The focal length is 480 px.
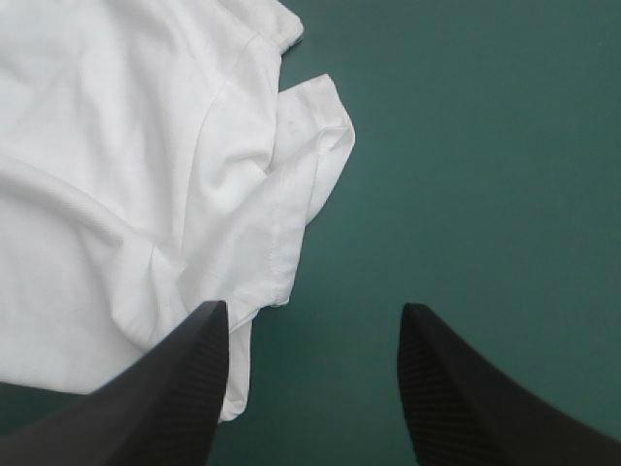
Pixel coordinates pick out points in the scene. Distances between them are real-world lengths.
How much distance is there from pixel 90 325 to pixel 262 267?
0.108 meters

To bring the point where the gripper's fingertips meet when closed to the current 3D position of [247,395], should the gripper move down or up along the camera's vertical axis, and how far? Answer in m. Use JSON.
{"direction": "down", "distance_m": 0.080}

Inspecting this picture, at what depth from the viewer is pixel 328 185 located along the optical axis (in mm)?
309

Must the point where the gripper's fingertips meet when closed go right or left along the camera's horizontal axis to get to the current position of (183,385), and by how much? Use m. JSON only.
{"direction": "left", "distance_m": 0.023}

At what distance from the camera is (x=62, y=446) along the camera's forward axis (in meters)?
0.062

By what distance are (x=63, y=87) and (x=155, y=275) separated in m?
0.128

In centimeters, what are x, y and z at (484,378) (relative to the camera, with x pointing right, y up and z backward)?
(3.1, -2.9, -8.5)

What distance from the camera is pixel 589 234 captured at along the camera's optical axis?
0.334 m

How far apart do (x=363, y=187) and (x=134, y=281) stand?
0.155 meters

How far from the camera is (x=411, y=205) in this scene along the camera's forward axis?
12.70 inches

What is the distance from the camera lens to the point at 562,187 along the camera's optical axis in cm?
33.7

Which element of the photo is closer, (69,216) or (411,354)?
(411,354)

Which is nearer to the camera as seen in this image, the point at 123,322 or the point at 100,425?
the point at 100,425

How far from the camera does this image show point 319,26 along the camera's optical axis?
0.334 m

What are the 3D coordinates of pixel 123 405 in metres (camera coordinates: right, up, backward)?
(-0.028, -0.030, -0.074)

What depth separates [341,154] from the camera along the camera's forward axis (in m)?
0.315

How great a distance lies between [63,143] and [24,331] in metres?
0.112

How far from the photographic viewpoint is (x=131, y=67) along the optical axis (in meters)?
0.288

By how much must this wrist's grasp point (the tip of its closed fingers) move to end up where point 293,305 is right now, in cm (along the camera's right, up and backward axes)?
(-1.1, -2.8, -18.1)

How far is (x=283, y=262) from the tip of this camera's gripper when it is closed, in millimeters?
157

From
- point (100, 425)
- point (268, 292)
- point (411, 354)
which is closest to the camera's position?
point (100, 425)

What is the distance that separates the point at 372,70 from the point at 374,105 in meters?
0.025

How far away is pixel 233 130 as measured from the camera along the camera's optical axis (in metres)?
0.293

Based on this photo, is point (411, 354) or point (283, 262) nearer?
point (411, 354)

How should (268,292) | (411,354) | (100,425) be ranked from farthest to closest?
(268,292)
(411,354)
(100,425)

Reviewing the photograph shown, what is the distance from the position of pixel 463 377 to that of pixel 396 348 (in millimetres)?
231

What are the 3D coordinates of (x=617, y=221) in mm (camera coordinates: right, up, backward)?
(216, -8, -338)
